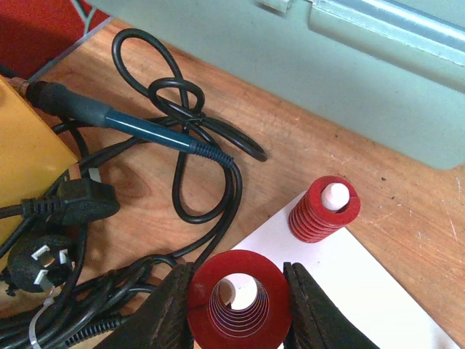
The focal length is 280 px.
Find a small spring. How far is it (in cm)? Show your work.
Position in the image: (320, 214)
Edge pixels: (309, 187), (335, 231)
Apparent size = √((335 − 309)² + (231 − 187)²) = 51 px
Physical size ≈ 2.9 cm
Distance = focal length × physical size ÷ apparent size = 280 × 2.9 ÷ 51 = 15.9 cm
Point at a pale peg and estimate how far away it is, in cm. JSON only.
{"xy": [227, 291], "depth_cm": 18.2}
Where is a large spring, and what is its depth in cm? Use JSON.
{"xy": [240, 262], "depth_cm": 8.9}
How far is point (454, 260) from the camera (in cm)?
21.6
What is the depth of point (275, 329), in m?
0.080
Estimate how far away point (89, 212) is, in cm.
17.5
